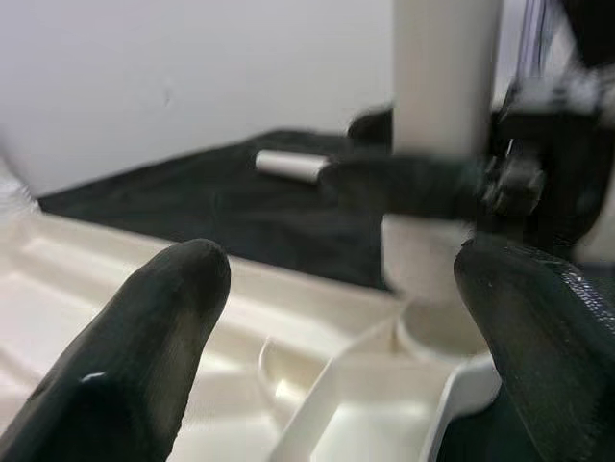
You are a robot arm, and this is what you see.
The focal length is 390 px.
**Question:** I'm trying to figure out if the spot at column 160, row 317 or the spot at column 281, row 244 is closer to the camera. Which?
**Answer:** spot at column 160, row 317

**Question:** For the spot at column 330, row 428 and the spot at column 563, row 447, how much farther from the camera is the first? [centimetres] Digits only.
**Answer:** 10.5

**Question:** Which of the spot at column 295, row 352 and the spot at column 133, row 106 is at the front, depth-wise?
**Answer:** spot at column 295, row 352

**Question:** How far does the spot at column 191, row 266 lie from the point of view of this shot? [centimetres] Digits only.
**Answer:** 8.2

